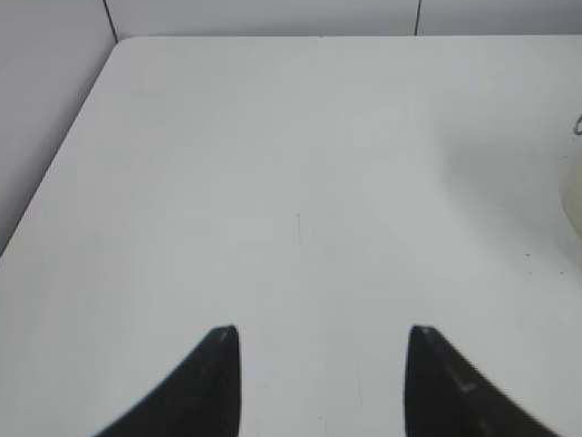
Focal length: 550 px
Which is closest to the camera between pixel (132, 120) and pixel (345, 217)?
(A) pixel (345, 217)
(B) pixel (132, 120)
A
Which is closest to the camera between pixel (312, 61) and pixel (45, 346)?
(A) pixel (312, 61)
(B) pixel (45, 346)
B
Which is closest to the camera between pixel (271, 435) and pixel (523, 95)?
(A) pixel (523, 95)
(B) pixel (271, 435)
B
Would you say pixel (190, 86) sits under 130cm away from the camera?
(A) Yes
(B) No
A
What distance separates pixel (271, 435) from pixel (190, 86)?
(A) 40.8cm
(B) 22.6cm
A
